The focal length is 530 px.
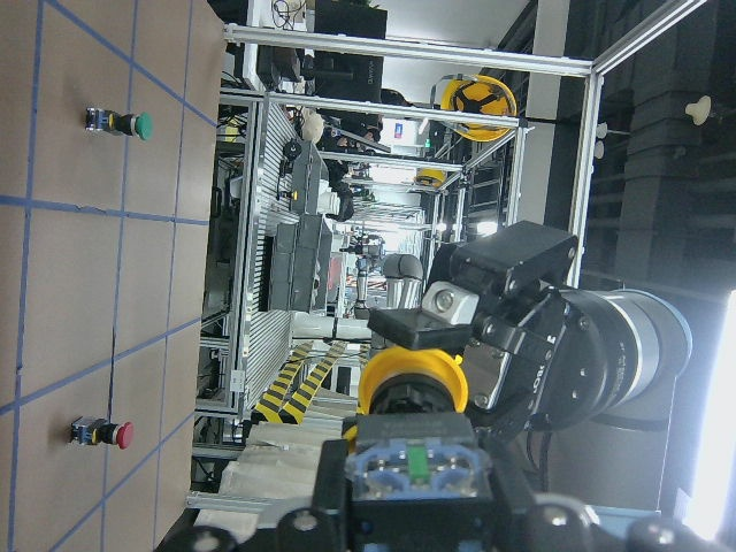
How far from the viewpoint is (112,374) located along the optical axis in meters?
0.880

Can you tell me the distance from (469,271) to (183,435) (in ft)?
4.103

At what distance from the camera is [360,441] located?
13.5 cm

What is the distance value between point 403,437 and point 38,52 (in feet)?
2.254

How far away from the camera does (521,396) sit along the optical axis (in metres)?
0.240

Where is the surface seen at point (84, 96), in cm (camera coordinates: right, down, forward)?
(-38.6, -24.6, 71.7)

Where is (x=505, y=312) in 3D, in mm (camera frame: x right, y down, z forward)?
(58, 15, 229)

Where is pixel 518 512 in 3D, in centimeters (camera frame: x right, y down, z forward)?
(3.0, 4.7, 10.8)

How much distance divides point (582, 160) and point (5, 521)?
1257 mm

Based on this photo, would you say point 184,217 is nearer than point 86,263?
No

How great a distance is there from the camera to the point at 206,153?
1.251 metres

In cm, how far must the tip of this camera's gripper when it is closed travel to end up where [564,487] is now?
26.6

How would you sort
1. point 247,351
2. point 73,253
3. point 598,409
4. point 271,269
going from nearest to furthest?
point 598,409 < point 73,253 < point 247,351 < point 271,269

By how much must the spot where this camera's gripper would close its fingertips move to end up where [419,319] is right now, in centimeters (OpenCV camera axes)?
(0.4, -4.3, 2.7)

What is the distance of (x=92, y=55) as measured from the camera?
28.59 inches

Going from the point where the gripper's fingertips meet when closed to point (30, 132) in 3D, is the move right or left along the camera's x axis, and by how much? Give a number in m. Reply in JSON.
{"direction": "left", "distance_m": 0.405}

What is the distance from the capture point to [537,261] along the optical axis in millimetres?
216

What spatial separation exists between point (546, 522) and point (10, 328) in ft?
2.227

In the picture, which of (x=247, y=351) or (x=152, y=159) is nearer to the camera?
(x=152, y=159)

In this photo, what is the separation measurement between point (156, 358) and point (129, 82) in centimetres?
52.7

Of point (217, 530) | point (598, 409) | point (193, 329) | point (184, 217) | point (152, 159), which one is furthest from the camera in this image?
point (193, 329)

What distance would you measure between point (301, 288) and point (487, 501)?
2.024 meters

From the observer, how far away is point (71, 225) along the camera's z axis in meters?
0.719

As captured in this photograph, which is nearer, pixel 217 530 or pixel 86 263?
pixel 217 530

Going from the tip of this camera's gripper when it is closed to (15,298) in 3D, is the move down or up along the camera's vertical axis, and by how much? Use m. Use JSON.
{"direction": "up", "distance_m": 0.034}

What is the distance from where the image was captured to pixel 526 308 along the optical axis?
233 millimetres

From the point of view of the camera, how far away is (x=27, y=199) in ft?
2.033
